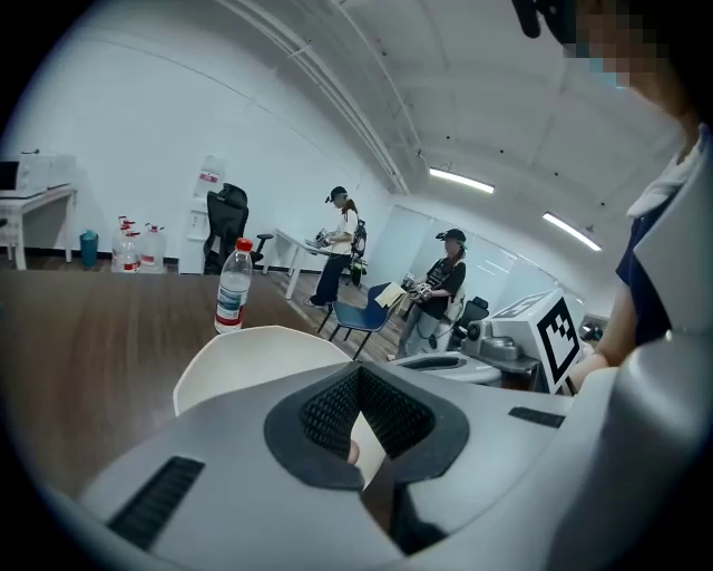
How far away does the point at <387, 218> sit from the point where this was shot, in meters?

5.406 meters or so.

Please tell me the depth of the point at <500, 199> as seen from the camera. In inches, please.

About 143.9 inches.

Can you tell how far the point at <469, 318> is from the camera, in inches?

Around 144.9 inches.

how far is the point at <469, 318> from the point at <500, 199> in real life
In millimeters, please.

That's roughly 3504 millimeters.

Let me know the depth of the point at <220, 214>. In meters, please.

Maybe 1.283 meters.

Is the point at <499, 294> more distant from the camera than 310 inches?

No

